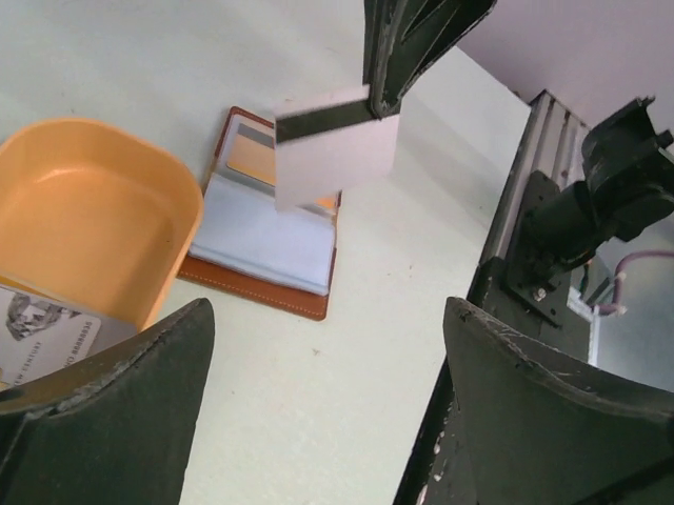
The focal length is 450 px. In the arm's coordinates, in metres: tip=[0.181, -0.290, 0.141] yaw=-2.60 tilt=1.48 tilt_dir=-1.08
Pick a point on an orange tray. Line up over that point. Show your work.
Orange tray: pixel (75, 213)
Going straight down, the gripper lands at: (222, 407)
Error right in the image ≈ -0.102 m
Error up in the image ≈ 0.098 m
Image right, in the arm's axes = (cos(yaw), sin(yaw)) = (cos(-2.60), sin(-2.60)) = (-0.857, -0.516)
Image up, in the arm's axes = (-sin(yaw), cos(yaw)) = (0.516, -0.857)
Move = error right * image right + error up * image up = -0.102 * (-0.857, -0.516) + 0.098 * (0.516, -0.857) = (0.138, -0.031) m
Target = tip + move = (0.181, -0.290) + (0.138, -0.031) = (0.319, -0.321) m
Length of the move = sqrt(0.138^2 + (-0.031)^2) = 0.141 m
Lined up to begin with (within 0.02 m)? 0.141 >= 0.02, so no
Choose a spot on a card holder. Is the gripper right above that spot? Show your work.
Card holder: pixel (306, 304)
Going straight down, the gripper lands at: (222, 407)
Error right in the image ≈ 0.046 m
Error up in the image ≈ 0.071 m
Image right, in the arm's axes = (cos(yaw), sin(yaw)) = (cos(-2.60), sin(-2.60)) = (-0.857, -0.516)
Image up, in the arm's axes = (-sin(yaw), cos(yaw)) = (0.516, -0.857)
Move = error right * image right + error up * image up = 0.046 * (-0.857, -0.516) + 0.071 * (0.516, -0.857) = (-0.003, -0.085) m
Target = tip + move = (0.181, -0.290) + (-0.003, -0.085) = (0.178, -0.375) m
Length of the move = sqrt((-0.003)^2 + (-0.085)^2) = 0.085 m
Lined up (within 0.02 m)? 0.085 >= 0.02, so no
